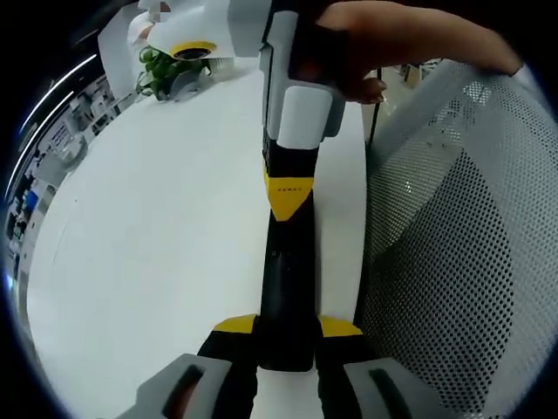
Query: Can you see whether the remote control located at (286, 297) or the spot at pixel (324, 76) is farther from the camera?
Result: remote control located at (286, 297)
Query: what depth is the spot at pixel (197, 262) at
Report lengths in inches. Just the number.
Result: 5.8
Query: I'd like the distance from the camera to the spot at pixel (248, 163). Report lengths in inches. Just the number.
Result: 8.2
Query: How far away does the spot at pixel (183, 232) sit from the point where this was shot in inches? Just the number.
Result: 6.4
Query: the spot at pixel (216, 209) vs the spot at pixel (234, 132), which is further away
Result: spot at pixel (234, 132)
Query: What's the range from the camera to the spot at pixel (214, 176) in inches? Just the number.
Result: 7.9
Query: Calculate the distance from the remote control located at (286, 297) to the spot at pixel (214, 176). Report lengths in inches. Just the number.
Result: 6.2
